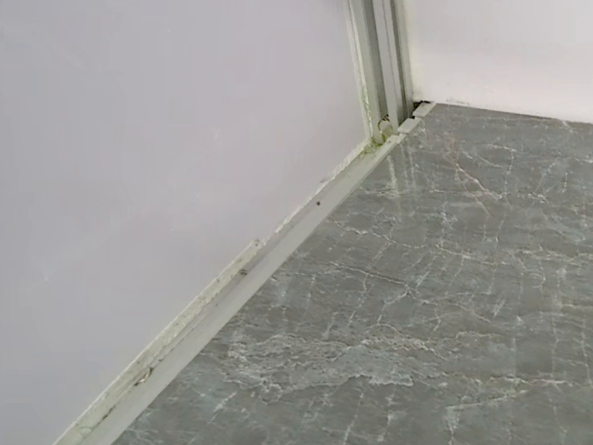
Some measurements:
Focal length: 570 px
| farther one between pixel x=9, y=222 and pixel x=270, y=63 | Pixel x=270, y=63. |
